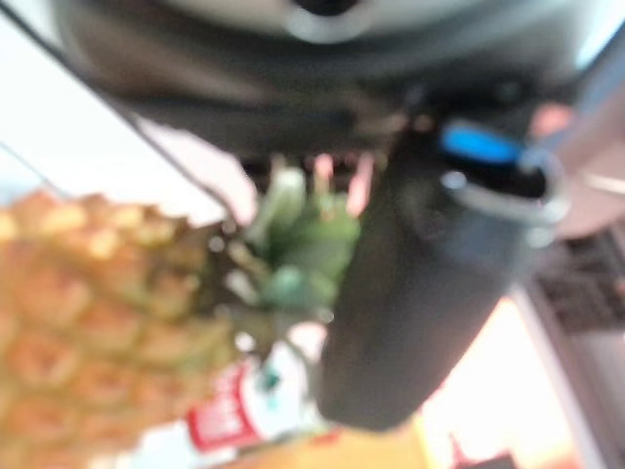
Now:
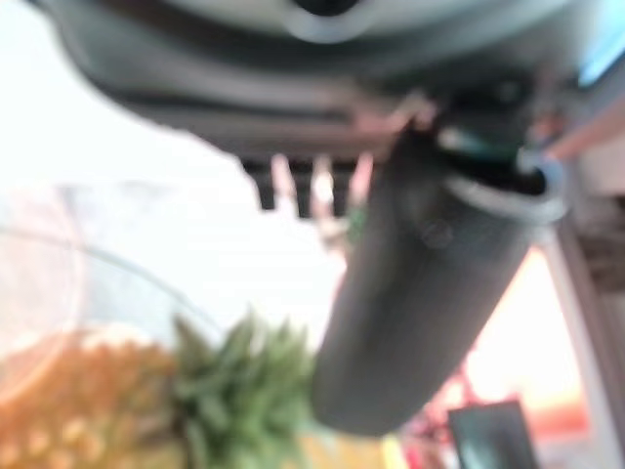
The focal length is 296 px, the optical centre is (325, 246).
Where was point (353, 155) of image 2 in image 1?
on the gripper
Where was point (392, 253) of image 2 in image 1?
on the gripper
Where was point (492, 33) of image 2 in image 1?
on the gripper
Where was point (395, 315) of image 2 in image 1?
on the gripper
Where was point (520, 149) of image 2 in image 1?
on the gripper
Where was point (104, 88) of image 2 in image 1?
on the gripper
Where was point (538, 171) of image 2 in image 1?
on the gripper
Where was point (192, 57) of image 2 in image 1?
on the gripper
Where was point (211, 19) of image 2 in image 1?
on the gripper
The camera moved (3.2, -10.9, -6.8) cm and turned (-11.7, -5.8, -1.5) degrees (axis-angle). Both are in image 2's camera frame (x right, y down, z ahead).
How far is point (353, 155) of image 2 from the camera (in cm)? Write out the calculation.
Match in image 1: it moves with the camera, so can't triangulate
Depth ≈ 8.2 cm
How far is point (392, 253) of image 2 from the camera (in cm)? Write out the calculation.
Match in image 1: it moves with the camera, so can't triangulate
Depth ≈ 6.0 cm
